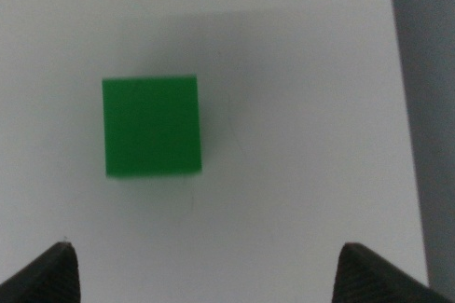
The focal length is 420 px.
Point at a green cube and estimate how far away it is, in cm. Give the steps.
Location: (150, 103)
Edges: (149, 78), (154, 174)
Apparent size = √((154 − 149)² + (174 − 78)²) = 96 px
Actual size ≈ 5.1 cm
Distance from the camera = focal length × actual size ÷ apparent size = 420 × 5.1 ÷ 96 = 22.3 cm
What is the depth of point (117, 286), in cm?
26.2
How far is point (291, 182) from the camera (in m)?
0.273
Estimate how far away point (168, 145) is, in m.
0.220
